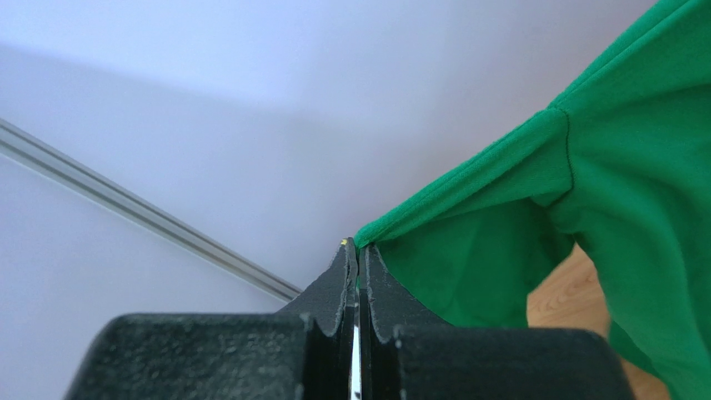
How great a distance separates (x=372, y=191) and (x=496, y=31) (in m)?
0.376

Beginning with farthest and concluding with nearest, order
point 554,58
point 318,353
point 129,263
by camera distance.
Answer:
point 554,58 > point 129,263 > point 318,353

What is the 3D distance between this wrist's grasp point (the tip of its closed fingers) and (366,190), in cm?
61.4

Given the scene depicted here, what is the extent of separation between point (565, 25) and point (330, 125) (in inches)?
18.58

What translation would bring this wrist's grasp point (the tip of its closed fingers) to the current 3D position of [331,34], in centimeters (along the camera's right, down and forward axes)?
(-4.5, -28.2, 41.1)

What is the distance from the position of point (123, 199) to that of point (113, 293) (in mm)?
158

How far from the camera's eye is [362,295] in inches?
3.53

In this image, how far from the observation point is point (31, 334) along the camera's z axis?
1.535 feet

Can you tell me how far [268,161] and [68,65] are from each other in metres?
0.308

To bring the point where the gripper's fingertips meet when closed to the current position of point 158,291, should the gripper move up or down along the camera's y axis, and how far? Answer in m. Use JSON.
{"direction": "down", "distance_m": 0.128}

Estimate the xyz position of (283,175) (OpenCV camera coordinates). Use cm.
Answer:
(-14.6, -5.4, 68.2)

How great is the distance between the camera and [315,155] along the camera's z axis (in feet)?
2.218

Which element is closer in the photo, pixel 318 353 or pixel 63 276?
pixel 318 353

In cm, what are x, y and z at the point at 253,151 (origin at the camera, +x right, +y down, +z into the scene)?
(-18.9, -9.2, 63.6)

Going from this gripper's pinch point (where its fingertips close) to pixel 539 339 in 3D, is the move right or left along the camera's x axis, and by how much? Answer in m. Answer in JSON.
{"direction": "right", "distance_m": 0.017}

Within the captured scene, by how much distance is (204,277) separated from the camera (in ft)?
2.244

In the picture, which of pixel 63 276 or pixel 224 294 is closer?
pixel 63 276

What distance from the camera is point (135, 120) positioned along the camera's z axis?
0.553 metres

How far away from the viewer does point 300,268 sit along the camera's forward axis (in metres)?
0.841

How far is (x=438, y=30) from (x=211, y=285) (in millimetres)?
617

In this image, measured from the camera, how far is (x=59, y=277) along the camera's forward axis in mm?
507

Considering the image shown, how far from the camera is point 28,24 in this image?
0.456 meters

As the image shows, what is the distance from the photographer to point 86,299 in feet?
1.701

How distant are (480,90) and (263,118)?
0.412m

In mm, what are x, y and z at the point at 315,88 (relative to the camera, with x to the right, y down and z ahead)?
(-75, -192, 603)

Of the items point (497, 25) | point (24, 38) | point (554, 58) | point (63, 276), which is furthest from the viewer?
point (554, 58)

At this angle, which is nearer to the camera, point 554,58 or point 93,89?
point 93,89
